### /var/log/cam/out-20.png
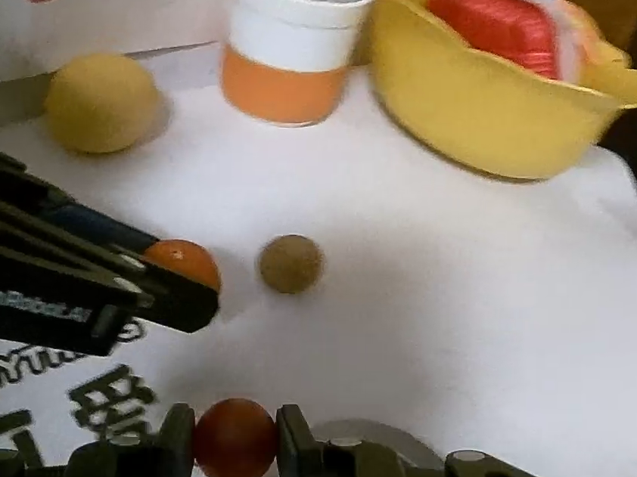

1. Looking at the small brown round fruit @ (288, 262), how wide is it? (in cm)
3.1 cm
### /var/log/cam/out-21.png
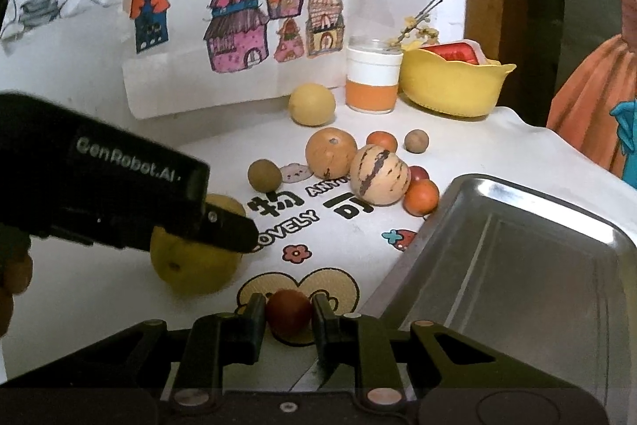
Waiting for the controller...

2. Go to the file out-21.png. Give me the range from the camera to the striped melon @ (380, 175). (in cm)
23.8 cm
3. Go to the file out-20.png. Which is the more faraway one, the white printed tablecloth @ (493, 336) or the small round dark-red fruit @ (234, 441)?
The white printed tablecloth
